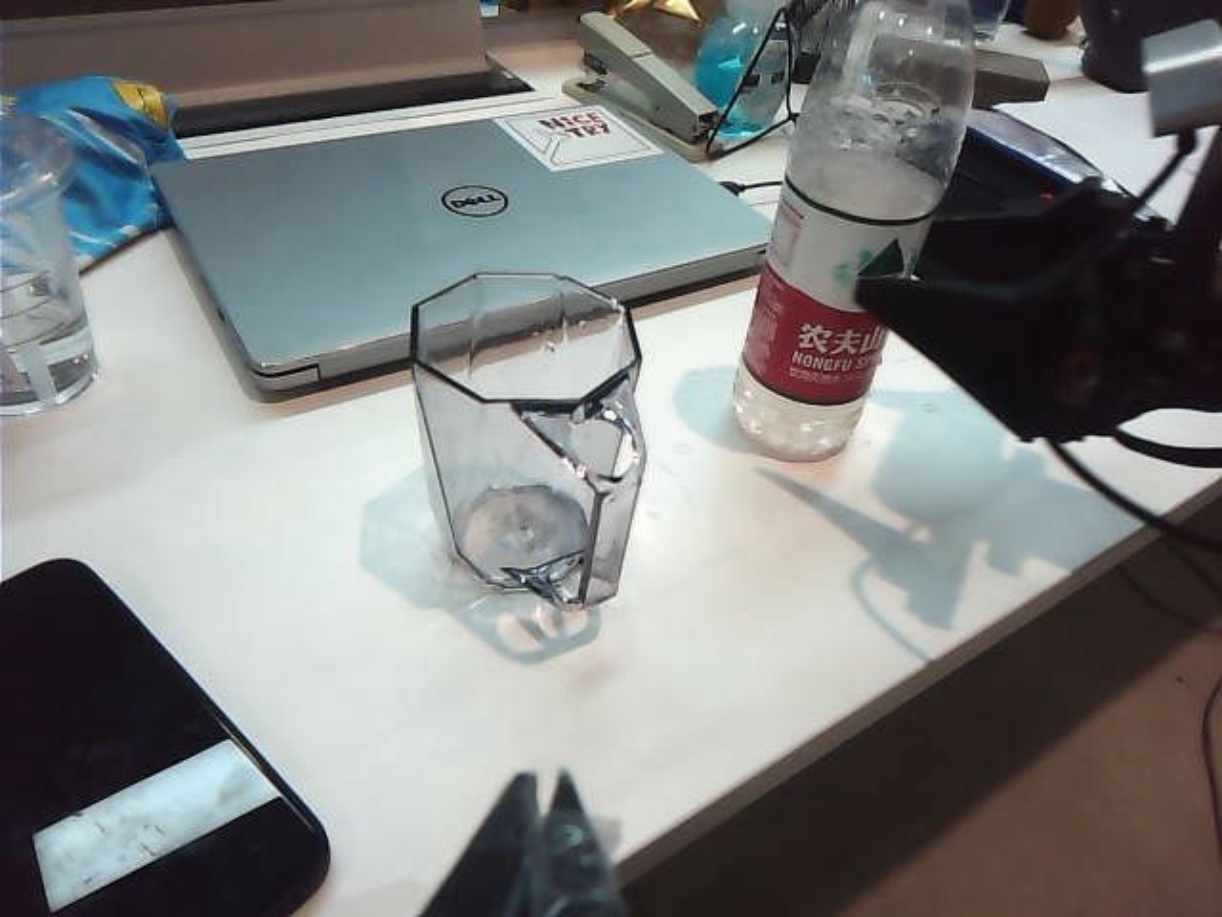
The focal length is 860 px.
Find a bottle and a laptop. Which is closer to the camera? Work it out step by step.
Bottle: pixel (875, 144), depth ~ 31.7 cm
Laptop: pixel (316, 239), depth ~ 47.7 cm
Compare the depths: 31.7 < 47.7
Answer: bottle
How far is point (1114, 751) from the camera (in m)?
1.150
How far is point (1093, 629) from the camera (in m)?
1.301
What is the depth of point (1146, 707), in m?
1.206
